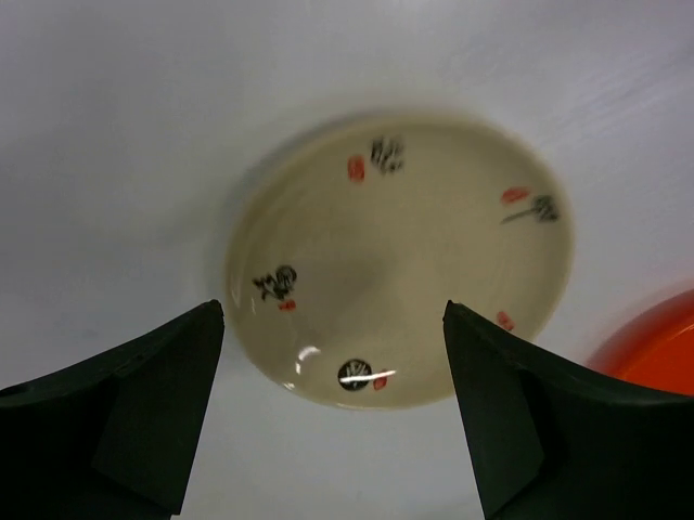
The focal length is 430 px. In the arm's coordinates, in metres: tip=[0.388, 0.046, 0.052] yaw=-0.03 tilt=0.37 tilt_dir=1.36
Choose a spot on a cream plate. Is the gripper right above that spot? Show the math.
Cream plate: pixel (398, 216)
Going straight down, the gripper lands at: (328, 254)
Error right in the image ≈ 0.031 m
Error up in the image ≈ 0.016 m
Image right, in the arm's axes = (cos(yaw), sin(yaw)) = (cos(-0.03), sin(-0.03)) = (1.000, -0.030)
Image up, in the arm's axes = (-sin(yaw), cos(yaw)) = (0.030, 1.000)
Move = error right × image right + error up × image up = 0.031 × (1.000, -0.030) + 0.016 × (0.030, 1.000) = (0.031, 0.015) m
New position = tip + move = (0.388, 0.046) + (0.031, 0.015) = (0.419, 0.061) m
Distance to move = √(0.031² + 0.015²) = 0.034 m
Lined up (within 0.02 m)? 0.034 ≥ 0.02, so no
